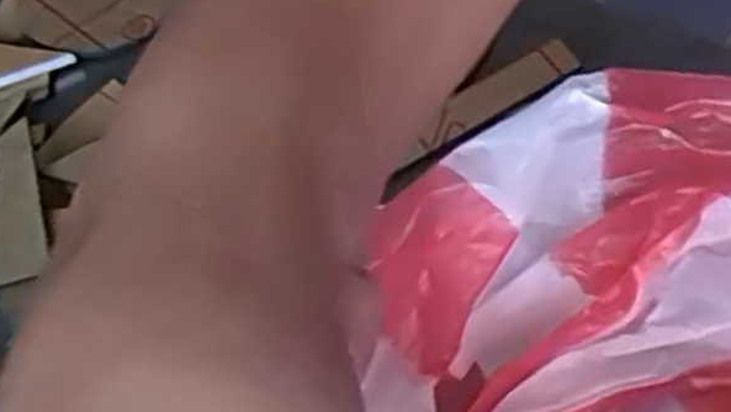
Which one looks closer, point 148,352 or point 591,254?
point 148,352

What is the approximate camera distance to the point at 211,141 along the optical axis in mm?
115

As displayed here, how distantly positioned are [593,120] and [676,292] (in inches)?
1.74

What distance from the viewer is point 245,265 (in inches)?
4.21

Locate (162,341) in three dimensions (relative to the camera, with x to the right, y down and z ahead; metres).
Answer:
(-0.021, 0.014, 0.101)

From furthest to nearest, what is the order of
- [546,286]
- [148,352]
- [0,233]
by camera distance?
[0,233] → [546,286] → [148,352]

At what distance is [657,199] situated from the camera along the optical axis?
21.2 centimetres

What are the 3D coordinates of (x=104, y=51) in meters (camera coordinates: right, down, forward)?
(-0.107, -0.064, 0.410)

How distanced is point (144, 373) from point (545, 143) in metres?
0.14

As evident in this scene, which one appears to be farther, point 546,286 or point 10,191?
point 10,191

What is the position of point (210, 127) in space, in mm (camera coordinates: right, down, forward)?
(-18, -9, 115)

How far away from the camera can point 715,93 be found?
0.21 m

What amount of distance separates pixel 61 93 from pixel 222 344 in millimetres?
334

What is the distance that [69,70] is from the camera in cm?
41.0

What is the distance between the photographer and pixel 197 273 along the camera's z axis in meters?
0.10

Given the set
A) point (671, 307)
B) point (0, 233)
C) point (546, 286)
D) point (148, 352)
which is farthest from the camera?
point (0, 233)

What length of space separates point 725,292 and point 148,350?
0.14 m

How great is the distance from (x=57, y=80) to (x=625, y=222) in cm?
27.4

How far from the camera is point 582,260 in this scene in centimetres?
22.3

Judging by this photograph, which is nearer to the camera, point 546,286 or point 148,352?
point 148,352

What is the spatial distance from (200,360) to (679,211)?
13.7 centimetres

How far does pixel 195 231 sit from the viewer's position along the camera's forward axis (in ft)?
0.35

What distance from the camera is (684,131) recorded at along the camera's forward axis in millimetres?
211
